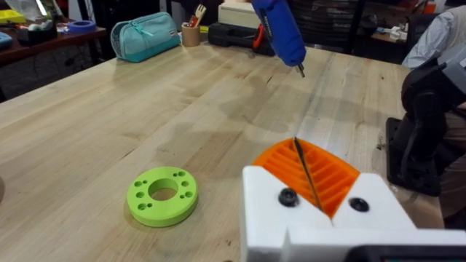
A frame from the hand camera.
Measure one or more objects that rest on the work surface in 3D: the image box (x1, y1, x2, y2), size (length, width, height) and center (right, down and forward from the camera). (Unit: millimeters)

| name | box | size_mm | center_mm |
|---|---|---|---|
| green plastic ring | [127, 167, 198, 227] | [83, 80, 20] | [-89, 86, 340] |

